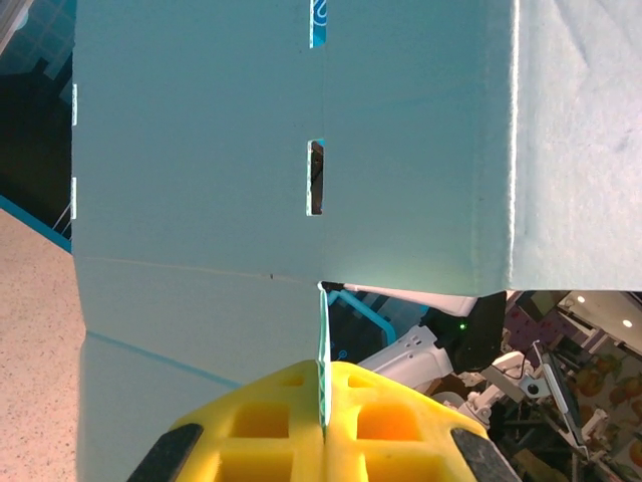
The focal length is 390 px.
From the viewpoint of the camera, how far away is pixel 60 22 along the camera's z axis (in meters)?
0.689

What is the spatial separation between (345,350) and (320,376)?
80.3 centimetres

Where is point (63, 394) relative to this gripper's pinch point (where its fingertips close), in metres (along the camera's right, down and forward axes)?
(-0.317, 0.154, 0.381)

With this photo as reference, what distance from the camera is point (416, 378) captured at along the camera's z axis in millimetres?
505

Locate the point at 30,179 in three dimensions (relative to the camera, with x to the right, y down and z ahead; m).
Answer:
(-0.558, -0.117, 0.742)

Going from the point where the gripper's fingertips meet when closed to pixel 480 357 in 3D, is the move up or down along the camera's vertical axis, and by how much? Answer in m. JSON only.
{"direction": "down", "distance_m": 0.116}

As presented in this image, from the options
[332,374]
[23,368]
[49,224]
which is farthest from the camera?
[49,224]

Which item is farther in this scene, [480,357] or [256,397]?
[480,357]

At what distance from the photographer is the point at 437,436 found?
0.060 m

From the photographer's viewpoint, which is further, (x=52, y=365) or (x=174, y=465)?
(x=52, y=365)

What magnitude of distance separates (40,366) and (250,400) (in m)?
0.551

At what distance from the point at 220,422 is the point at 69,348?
59.1cm

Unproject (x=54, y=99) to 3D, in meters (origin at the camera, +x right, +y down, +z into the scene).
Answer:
(-0.493, -0.260, 0.715)

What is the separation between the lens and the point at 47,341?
523 mm

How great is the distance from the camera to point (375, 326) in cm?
84.7

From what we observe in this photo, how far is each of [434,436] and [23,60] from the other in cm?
91.4

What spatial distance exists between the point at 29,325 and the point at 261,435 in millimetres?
599

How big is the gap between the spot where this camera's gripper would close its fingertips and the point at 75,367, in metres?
0.557

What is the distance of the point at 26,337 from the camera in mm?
506

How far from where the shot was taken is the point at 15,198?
74.8cm

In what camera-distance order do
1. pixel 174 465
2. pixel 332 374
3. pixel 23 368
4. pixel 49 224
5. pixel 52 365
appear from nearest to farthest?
pixel 174 465 → pixel 332 374 → pixel 23 368 → pixel 52 365 → pixel 49 224

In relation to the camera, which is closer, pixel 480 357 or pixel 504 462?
pixel 504 462

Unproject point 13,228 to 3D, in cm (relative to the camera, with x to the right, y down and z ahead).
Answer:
(-53.4, -2.1, 67.1)

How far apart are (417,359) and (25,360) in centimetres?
49.0

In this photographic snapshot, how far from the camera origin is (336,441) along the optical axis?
0.059 meters

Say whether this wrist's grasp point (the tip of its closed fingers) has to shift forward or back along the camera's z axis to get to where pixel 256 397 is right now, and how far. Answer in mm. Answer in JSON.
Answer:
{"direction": "back", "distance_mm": 20}

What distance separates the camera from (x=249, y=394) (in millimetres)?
74
